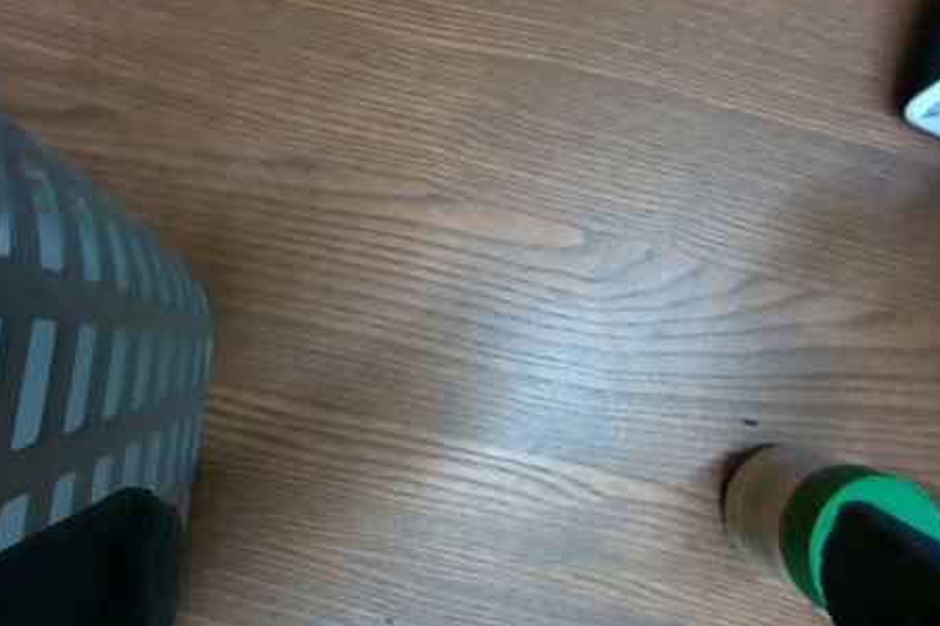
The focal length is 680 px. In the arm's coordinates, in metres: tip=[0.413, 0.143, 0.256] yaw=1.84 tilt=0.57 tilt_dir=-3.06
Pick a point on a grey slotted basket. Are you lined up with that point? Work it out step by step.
Grey slotted basket: at (86, 363)
Spot straight below the gripper: (435, 405)
Gap right in the picture ≈ -0.096 m
Gap up in the picture ≈ 0.022 m
Picture right, in the arm's axes = (cos(yaw), sin(yaw)) = (cos(1.84), sin(1.84)) = (-0.266, 0.964)
Picture up, in the arm's axes = (-sin(yaw), cos(yaw)) = (-0.964, -0.266)
Move = gap right × picture right + gap up × picture up = -0.096 × (-0.266, 0.964) + 0.022 × (-0.964, -0.266) = (0.004, -0.098) m
Goal = tip + move = (0.413, 0.143) + (0.004, -0.098) = (0.417, 0.045) m
Distance to move = √(0.004² + (-0.098)²) = 0.098 m
Lined up (within 0.02 m)? 0.098 ≥ 0.02, so no
